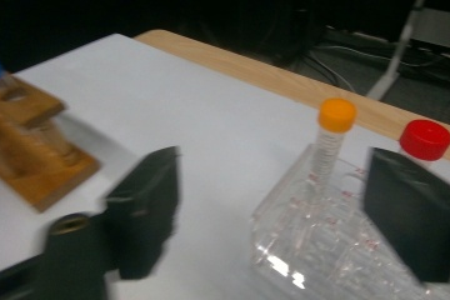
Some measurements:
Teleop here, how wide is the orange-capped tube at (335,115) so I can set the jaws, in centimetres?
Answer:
2.0cm.
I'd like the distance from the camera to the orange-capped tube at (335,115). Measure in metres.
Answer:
0.155m.
